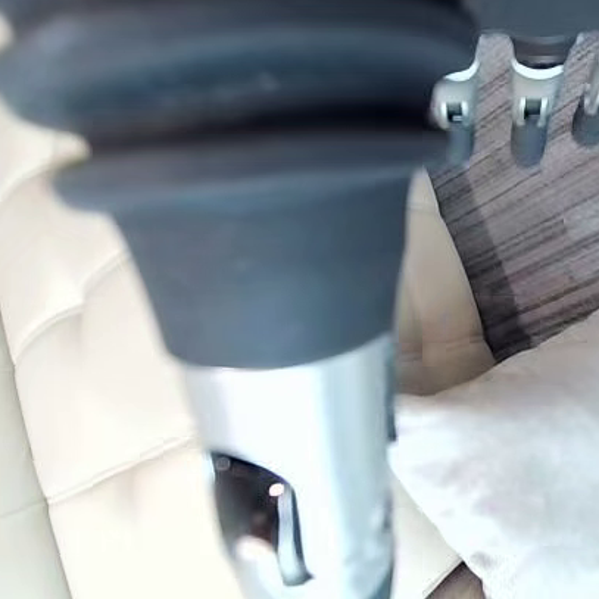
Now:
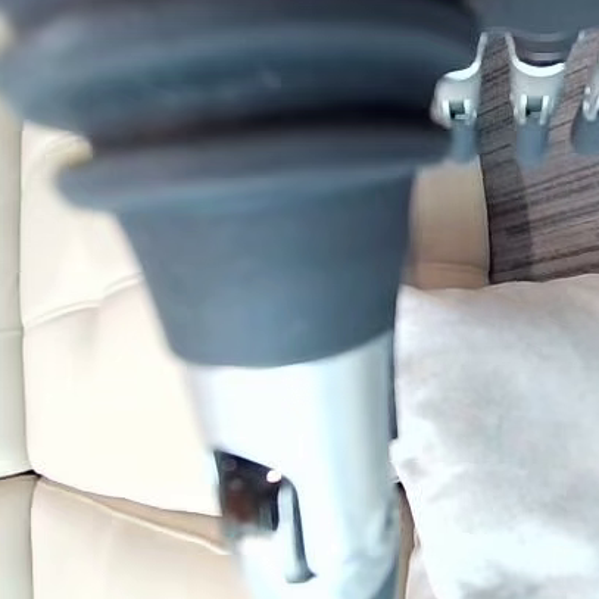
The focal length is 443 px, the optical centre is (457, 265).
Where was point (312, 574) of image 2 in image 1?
on the gripper
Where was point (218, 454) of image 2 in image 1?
on the gripper
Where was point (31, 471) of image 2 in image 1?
out of view
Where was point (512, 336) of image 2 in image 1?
[545, 429]
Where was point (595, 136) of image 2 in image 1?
moved
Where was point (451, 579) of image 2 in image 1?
out of view
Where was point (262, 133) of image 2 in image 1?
on the gripper
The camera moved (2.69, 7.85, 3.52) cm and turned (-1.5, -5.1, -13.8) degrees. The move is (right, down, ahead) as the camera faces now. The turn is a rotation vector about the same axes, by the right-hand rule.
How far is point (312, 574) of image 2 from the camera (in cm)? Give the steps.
Match in image 1: it moves with the camera, so can't triangulate
Depth ≈ 6.9 cm
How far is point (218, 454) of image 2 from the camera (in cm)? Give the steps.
Match in image 1: it moves with the camera, so can't triangulate
Depth ≈ 6.8 cm
